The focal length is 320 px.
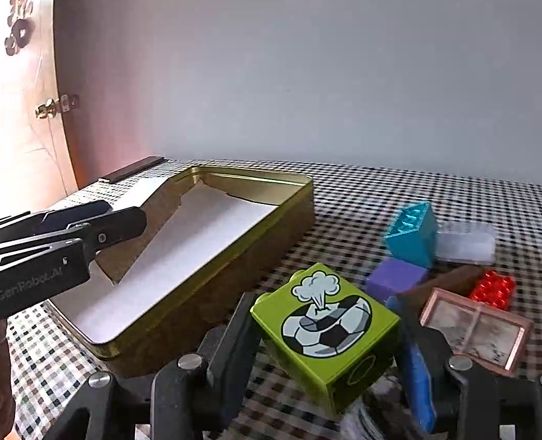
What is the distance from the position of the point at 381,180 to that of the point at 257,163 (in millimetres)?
249

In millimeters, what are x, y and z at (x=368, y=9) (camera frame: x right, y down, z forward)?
(144, -344, 416)

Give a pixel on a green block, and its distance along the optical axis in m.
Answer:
[327, 336], 0.085 m

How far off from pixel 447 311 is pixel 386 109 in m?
0.40

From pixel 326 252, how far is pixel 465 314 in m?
0.16

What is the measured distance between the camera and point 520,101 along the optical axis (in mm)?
354

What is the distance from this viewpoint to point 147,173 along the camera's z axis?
0.66m

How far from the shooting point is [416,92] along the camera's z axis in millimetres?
440

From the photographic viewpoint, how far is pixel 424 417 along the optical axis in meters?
0.06

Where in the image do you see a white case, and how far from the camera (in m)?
(467, 243), 0.220 m

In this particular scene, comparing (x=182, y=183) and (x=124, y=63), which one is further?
(x=124, y=63)

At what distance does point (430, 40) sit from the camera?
1.282 feet

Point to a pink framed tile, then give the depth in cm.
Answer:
(475,336), 15.2 cm

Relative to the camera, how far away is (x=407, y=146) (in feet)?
1.60

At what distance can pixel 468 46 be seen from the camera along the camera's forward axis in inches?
14.29

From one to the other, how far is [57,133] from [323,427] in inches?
42.63

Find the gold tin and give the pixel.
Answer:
(226,255)

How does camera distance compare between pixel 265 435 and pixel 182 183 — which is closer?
pixel 265 435

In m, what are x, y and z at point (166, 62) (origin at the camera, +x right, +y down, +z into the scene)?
(-0.261, -0.369, 0.665)

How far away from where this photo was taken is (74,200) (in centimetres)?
57.4

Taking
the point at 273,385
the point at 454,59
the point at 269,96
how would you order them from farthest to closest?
the point at 269,96
the point at 454,59
the point at 273,385
